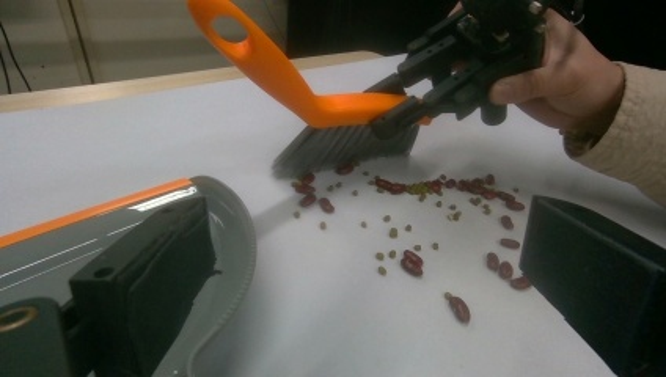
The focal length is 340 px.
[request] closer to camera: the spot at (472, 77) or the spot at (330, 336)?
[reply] the spot at (330, 336)
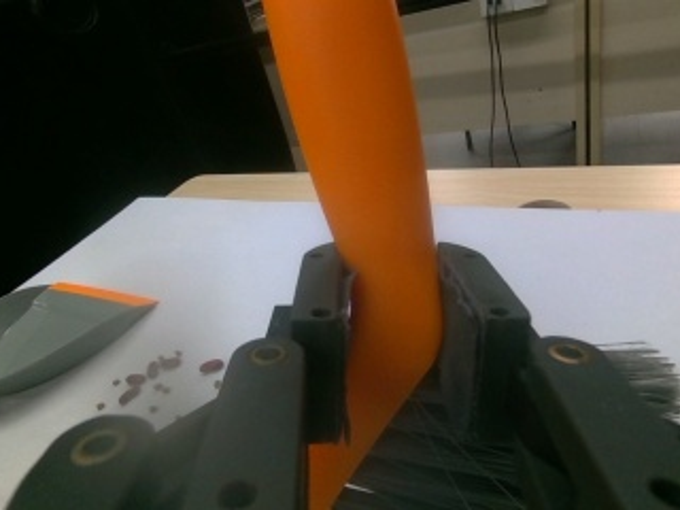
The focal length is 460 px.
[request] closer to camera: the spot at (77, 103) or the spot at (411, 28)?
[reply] the spot at (77, 103)
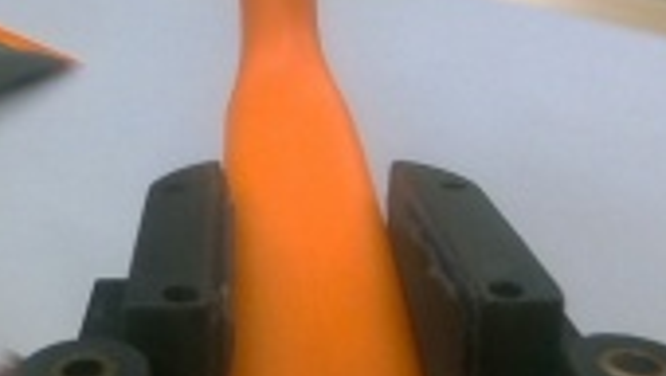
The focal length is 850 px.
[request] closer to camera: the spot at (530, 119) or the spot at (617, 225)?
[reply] the spot at (617, 225)
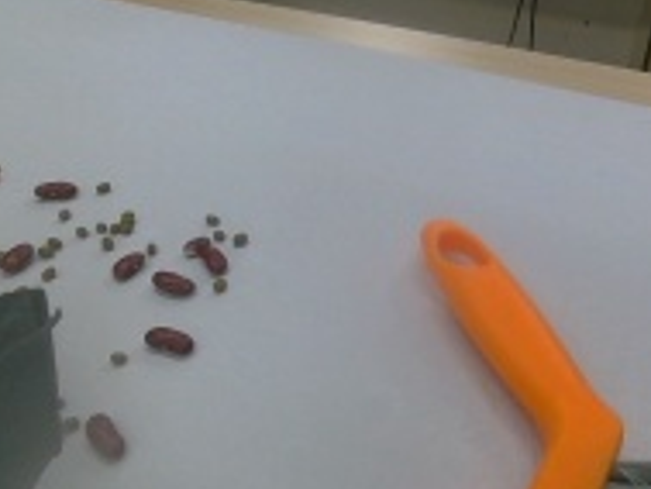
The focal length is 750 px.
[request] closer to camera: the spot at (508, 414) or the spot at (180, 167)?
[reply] the spot at (508, 414)
